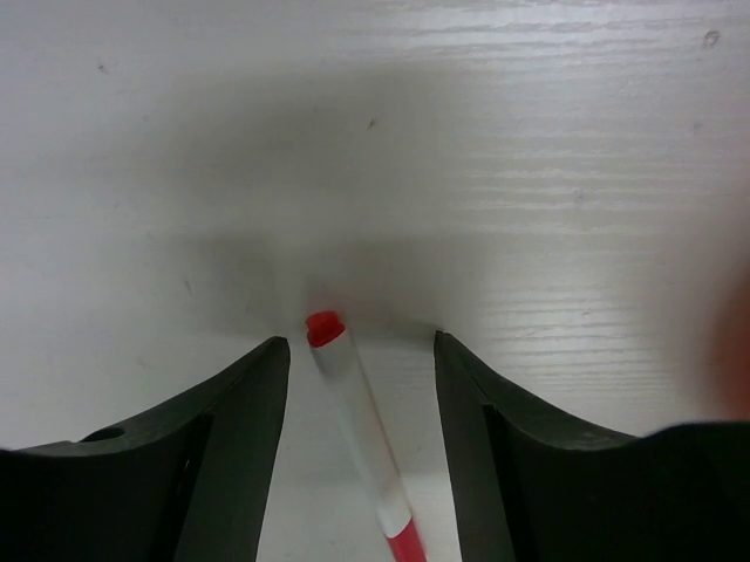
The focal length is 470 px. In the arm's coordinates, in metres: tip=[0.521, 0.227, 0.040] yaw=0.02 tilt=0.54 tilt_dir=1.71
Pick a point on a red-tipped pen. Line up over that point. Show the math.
Red-tipped pen: pixel (352, 410)
Spot straight below the gripper: (362, 340)
Gap right in the image ≈ -0.004 m
Gap up in the image ≈ -0.029 m
Image right, in the arm's axes = (cos(yaw), sin(yaw)) = (cos(0.02), sin(0.02)) = (1.000, 0.020)
Image up, in the arm's axes = (-sin(yaw), cos(yaw)) = (-0.020, 1.000)
Move = gap right * image right + gap up * image up = -0.004 * (1.000, 0.020) + (-0.029) * (-0.020, 1.000) = (-0.003, -0.029) m
New position = tip + move = (0.521, 0.227) + (-0.003, -0.029) = (0.518, 0.198) m
Length of the move = sqrt((-0.003)^2 + (-0.029)^2) = 0.029 m
Lined up already (within 0.02 m)? 0.029 >= 0.02, so no
